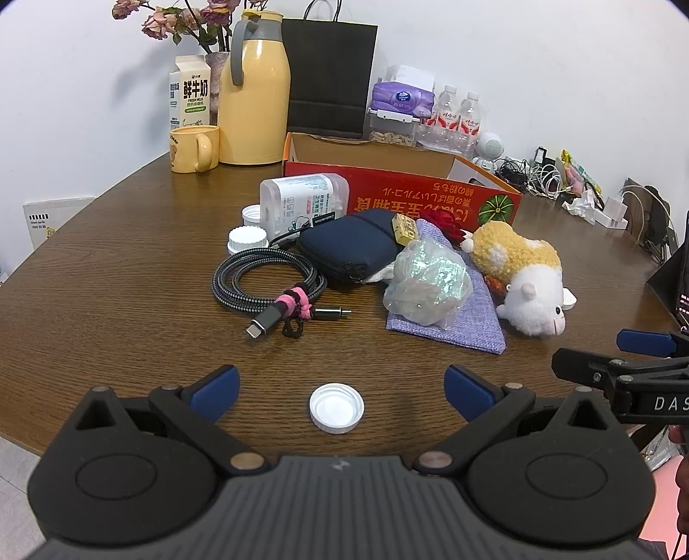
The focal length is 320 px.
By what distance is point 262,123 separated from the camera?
528 mm

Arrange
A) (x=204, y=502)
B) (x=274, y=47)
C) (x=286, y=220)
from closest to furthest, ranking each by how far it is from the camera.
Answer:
(x=204, y=502) → (x=286, y=220) → (x=274, y=47)

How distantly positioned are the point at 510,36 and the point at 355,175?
0.777m

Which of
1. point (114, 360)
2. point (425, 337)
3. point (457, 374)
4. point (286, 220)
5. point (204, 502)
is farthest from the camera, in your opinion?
point (286, 220)

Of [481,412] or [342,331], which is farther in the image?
[342,331]

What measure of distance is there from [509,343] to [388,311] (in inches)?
4.24

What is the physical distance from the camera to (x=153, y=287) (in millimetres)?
245

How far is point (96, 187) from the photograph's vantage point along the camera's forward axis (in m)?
0.773

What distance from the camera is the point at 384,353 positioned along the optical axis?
0.221m

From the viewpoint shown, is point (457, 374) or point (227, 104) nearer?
point (457, 374)

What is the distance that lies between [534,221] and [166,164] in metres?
0.755

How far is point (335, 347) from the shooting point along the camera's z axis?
221 mm

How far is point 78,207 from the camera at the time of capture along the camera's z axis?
78.9 cm

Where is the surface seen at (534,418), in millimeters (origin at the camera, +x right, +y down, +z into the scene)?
(59, 40, 80)

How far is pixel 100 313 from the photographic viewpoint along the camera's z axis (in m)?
0.209

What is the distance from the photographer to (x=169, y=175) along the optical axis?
0.500 metres

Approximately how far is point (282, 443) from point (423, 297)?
0.133 m

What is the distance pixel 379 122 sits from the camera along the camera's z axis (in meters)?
0.649

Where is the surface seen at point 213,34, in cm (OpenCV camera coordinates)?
(-28.2, -55.7, 49.9)

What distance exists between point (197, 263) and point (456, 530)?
0.296 m

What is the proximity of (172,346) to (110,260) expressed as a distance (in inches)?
6.25

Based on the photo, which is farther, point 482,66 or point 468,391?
point 482,66

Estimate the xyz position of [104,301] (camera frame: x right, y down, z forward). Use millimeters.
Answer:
(-203, 12, 220)
